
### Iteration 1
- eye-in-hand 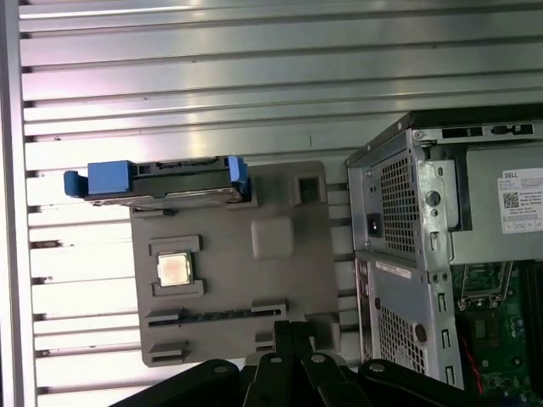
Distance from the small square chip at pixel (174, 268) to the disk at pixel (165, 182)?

approximately 15.6 centimetres

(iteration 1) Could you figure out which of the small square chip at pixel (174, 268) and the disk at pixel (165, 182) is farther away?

the small square chip


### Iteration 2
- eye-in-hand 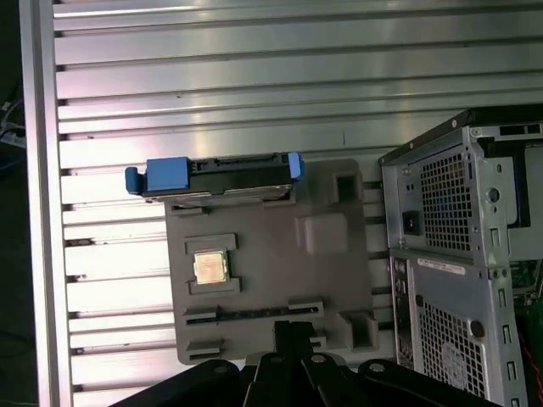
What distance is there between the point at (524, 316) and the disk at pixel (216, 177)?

approximately 36.8 centimetres

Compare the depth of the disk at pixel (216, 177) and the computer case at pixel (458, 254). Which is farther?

the computer case

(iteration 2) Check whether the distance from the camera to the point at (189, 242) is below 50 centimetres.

yep

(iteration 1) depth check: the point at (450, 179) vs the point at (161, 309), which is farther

the point at (161, 309)

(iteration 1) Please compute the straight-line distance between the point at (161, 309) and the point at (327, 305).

approximately 17.9 centimetres

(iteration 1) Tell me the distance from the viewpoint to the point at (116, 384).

approximately 36.6 centimetres

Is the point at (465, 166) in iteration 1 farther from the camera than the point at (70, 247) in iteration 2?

nope

